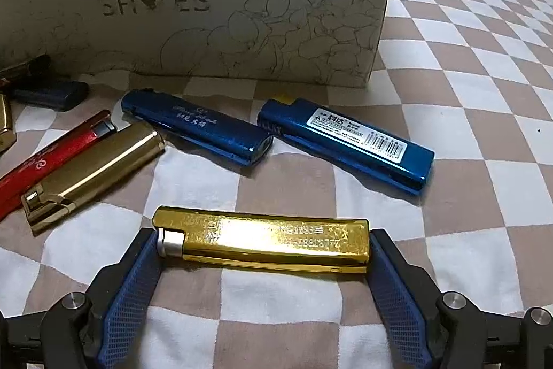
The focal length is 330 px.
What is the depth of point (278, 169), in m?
0.131
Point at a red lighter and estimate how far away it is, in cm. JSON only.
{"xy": [4, 194], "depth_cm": 11.8}
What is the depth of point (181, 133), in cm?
14.1
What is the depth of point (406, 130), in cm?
14.2
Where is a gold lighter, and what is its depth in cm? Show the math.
Location: (277, 243)
Edge pixels: (258, 268), (262, 215)
Size in pixels = √((262 - 258)² + (268 - 215)²) = 53 px
Physical size ≈ 1.8 cm
Depth = focal length × physical size / size in pixels = 330 × 1.8 / 53 = 11.2 cm
